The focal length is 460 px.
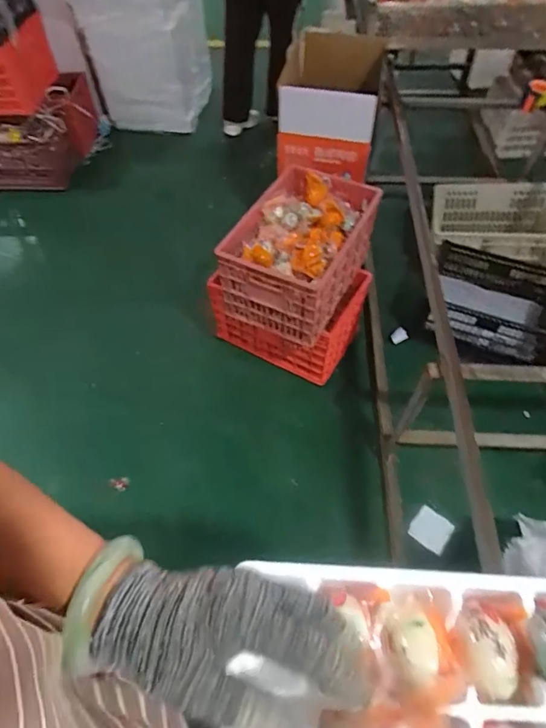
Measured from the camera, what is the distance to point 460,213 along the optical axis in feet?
6.42

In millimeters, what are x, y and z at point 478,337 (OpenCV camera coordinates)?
(719, -92, 1594)

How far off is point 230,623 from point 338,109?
5.113 ft

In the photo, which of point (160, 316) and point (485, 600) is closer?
point (485, 600)

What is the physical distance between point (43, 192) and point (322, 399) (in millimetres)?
1639

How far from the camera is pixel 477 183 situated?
1.88 metres

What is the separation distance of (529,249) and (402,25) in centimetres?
97.2

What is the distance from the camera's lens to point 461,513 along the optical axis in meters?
1.25

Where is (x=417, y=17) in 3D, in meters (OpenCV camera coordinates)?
(0.529, -1.273, 1.675)

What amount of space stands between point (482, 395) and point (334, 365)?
0.51m

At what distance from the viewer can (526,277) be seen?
173.0 cm

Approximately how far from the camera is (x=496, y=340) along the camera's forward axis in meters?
1.57

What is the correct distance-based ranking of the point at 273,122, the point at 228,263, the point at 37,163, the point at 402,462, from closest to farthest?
the point at 228,263 < the point at 402,462 < the point at 37,163 < the point at 273,122

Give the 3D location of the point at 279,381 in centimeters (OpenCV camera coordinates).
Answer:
(2.6, 6.5, 172.9)

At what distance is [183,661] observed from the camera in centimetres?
23.0

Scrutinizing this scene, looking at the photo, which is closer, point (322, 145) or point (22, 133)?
point (322, 145)

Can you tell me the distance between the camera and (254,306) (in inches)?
51.85

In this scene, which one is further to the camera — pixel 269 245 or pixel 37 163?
pixel 37 163

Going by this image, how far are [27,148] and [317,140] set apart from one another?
1497 millimetres

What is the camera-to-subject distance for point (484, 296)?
180.3 centimetres

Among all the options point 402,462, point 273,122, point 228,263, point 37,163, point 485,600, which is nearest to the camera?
point 485,600

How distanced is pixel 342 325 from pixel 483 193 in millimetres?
995

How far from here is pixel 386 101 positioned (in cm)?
180.6
